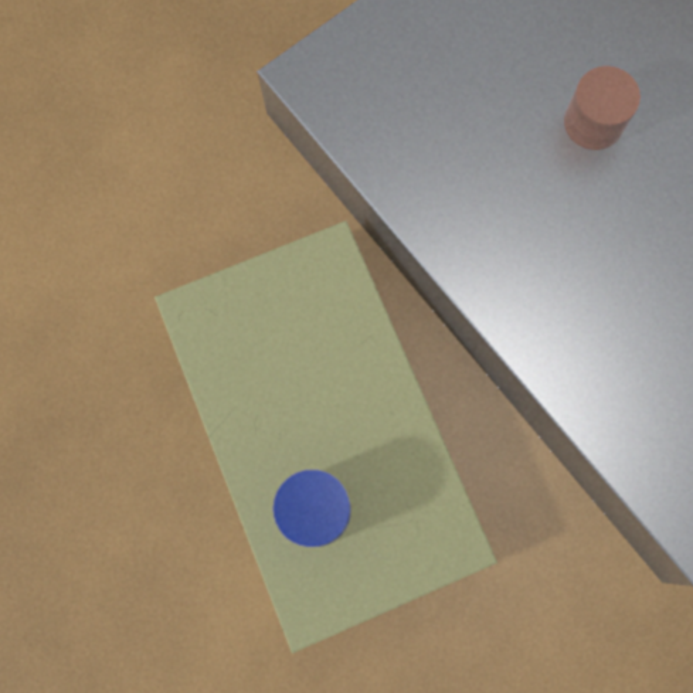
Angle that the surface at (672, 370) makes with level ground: 0 deg
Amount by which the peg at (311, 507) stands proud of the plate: 2.1 centimeters
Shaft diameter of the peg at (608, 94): 1.9 centimeters
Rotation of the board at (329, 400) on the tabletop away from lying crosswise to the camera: 67 deg
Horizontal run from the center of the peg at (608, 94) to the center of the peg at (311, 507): 15.0 centimeters
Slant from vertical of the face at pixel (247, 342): 90 deg
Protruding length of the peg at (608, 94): 1.8 centimeters
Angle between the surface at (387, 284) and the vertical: 90 deg
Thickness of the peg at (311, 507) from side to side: 2.1 centimeters
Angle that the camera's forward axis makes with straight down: 13 deg
